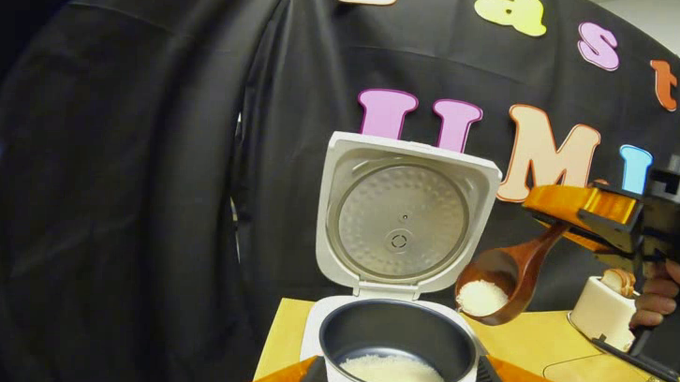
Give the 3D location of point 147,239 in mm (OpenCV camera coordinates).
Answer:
(-387, 85, 499)

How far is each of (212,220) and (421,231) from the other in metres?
0.456

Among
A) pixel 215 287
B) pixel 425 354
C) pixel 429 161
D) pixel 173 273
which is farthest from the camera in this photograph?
pixel 215 287

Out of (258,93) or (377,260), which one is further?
(258,93)

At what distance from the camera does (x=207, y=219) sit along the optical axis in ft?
1.984

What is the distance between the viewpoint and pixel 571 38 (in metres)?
0.599

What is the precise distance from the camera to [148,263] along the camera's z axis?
50.4 cm

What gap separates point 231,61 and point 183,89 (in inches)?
5.44

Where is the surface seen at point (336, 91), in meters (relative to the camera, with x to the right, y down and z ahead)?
(-0.018, -0.277, 0.701)

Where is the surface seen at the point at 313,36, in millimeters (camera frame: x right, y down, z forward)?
(-91, -452, 682)

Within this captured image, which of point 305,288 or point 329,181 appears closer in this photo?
point 329,181

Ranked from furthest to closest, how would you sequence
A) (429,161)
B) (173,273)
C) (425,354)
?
1. (173,273)
2. (425,354)
3. (429,161)

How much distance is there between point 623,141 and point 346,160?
0.862 meters

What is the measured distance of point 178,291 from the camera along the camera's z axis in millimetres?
562

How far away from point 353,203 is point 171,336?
0.571 metres

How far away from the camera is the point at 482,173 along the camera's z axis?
335 mm

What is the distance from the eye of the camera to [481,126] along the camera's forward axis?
26.06 inches

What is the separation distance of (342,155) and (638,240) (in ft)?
1.010

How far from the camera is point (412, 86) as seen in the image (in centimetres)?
68.4

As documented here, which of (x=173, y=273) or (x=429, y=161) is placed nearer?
(x=429, y=161)

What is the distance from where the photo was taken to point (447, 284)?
15.63 inches

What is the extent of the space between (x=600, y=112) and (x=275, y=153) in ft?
2.938

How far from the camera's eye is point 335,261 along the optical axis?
0.391 meters
